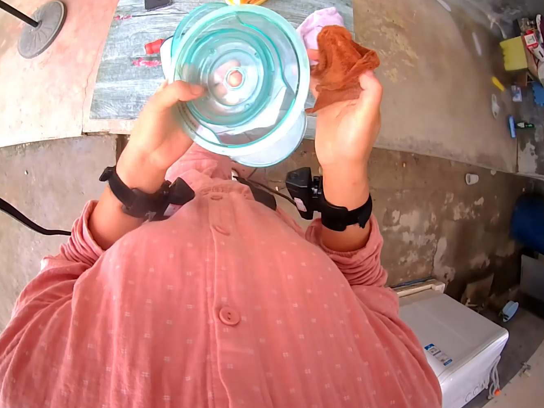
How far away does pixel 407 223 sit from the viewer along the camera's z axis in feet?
5.025

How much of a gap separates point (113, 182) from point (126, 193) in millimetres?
21

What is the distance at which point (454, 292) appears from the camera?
5.788 ft

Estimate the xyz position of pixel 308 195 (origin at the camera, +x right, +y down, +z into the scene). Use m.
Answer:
(0.044, -0.011, 0.300)

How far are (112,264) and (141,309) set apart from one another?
55mm

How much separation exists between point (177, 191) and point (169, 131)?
0.077 metres

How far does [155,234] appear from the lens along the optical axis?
0.199 metres

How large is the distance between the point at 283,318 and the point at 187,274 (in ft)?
0.265

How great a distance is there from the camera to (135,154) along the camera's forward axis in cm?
22.6

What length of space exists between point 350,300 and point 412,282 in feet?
5.861

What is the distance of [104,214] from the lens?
0.797 feet

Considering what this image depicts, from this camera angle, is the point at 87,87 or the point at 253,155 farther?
the point at 87,87

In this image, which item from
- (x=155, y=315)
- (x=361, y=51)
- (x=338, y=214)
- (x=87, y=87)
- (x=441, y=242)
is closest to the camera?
(x=155, y=315)

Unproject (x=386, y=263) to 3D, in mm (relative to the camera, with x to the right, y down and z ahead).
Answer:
(787, 410, 1571)

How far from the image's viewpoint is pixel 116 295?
0.148m

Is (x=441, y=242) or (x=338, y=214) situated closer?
(x=338, y=214)

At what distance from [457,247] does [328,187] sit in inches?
87.09

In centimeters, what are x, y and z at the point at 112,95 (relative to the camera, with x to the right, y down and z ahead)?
(-39.7, -27.3, 49.4)

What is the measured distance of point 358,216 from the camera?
0.261 m

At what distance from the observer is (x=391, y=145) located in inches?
51.03

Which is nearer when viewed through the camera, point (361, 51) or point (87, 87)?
point (361, 51)

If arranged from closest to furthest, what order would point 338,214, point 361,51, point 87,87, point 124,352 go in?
point 124,352 < point 361,51 < point 338,214 < point 87,87

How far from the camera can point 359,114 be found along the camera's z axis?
20.1 cm
